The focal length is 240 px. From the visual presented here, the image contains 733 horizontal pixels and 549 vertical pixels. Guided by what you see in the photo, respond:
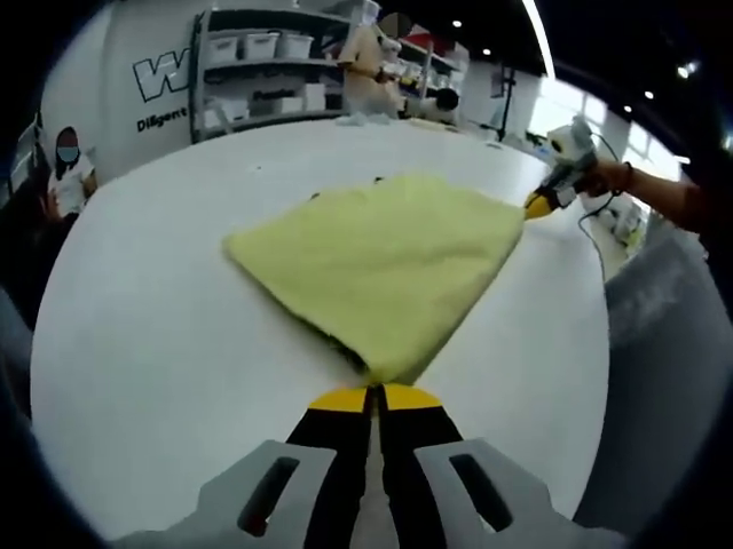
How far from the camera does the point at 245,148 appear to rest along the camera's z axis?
520mm

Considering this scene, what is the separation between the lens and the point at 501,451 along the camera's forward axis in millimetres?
97

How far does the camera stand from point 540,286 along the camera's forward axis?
0.21 metres

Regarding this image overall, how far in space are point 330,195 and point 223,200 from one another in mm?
151

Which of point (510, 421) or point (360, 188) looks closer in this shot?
point (510, 421)

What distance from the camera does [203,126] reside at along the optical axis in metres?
1.25

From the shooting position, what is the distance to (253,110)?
75.73 inches

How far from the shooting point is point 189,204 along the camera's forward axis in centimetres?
26.9

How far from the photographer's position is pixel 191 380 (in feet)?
0.35

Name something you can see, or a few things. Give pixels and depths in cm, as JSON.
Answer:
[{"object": "white counter", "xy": [172, 342], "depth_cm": 12.2}, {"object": "yellow garment", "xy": [384, 257], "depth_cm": 19.4}]

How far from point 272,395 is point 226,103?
2348mm

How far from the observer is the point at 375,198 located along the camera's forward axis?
286 mm

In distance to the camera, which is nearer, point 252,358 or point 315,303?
point 252,358

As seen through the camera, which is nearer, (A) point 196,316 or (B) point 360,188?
(A) point 196,316

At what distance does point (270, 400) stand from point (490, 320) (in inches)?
6.43

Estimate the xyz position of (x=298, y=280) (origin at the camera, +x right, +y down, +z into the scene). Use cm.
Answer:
(-5.2, 0.5, 16.7)

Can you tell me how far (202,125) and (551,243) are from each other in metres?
2.12

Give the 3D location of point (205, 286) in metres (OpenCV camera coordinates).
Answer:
(-0.136, 0.010, 0.165)
